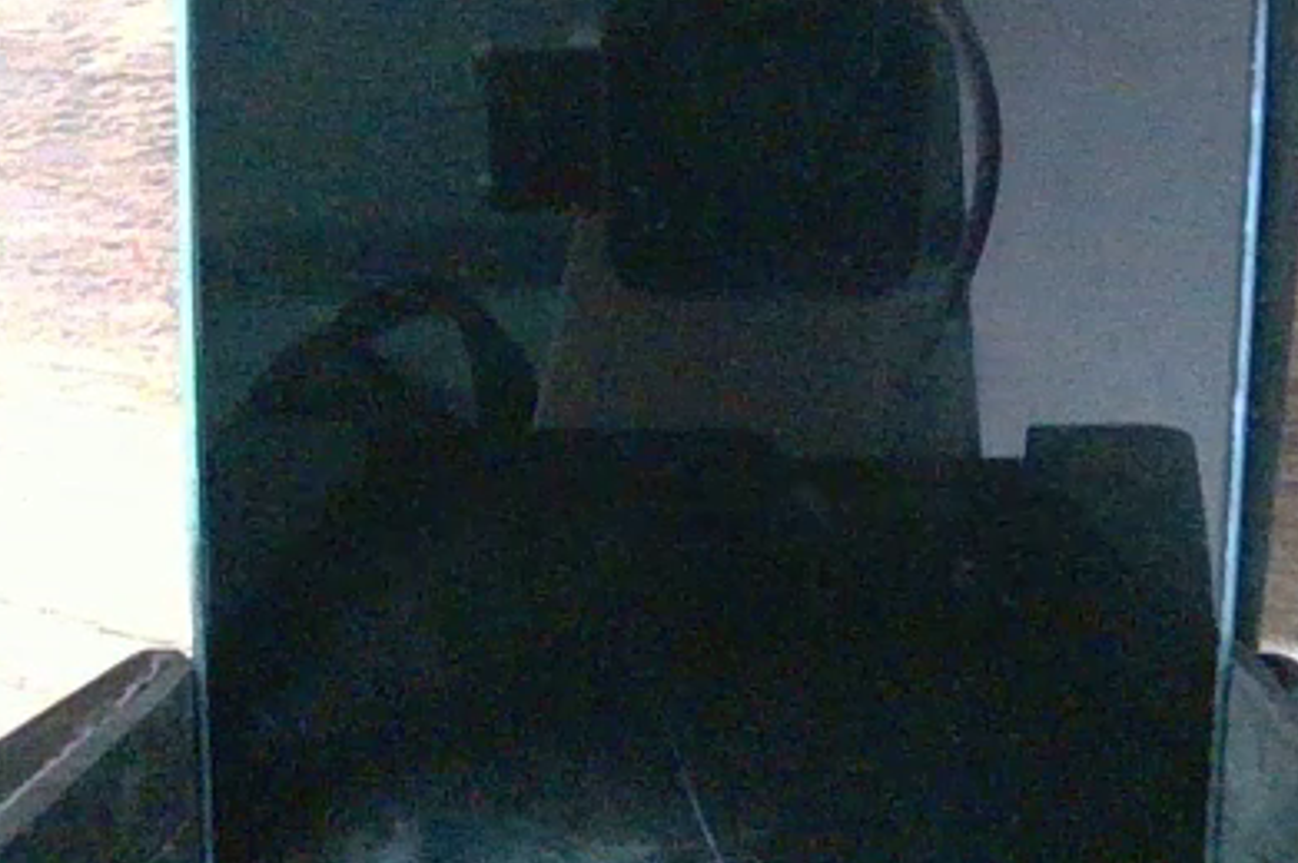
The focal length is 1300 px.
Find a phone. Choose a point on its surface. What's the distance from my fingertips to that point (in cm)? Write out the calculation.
Where the fingertips would meet: at (712, 736), depth: about 9.5 cm
Phone: at (731, 44), depth: about 8.5 cm
Ahead = object depth - fingertip depth = 8.5 - 9.5 = -1.0 cm
Right of the fingertips: about 0.1 cm
Down from the fingertips: about -4.9 cm
Straight-line distance = sqrt(ahead^2 + right^2 + down^2) = sqrt((-1.0)^2 + 0.1^2 + (-4.9)^2) = 5.0 cm
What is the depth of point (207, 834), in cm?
9.4
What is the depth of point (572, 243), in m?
0.086
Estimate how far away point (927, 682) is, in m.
0.087
